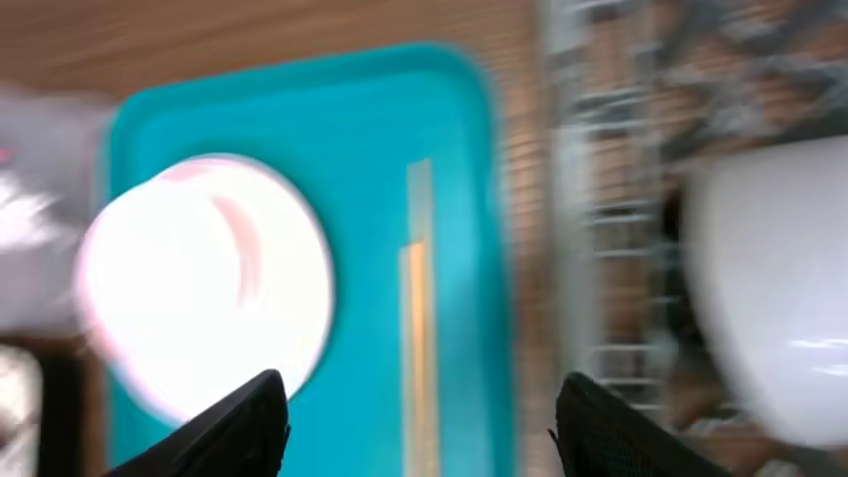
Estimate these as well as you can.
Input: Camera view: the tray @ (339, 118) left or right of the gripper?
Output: left
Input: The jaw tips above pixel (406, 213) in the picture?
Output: no
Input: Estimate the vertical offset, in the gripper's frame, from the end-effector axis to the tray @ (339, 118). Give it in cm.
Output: up: 2.2
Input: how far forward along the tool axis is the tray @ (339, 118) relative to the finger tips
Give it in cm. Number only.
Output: 23.1
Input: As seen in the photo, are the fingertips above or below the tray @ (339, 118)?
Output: below
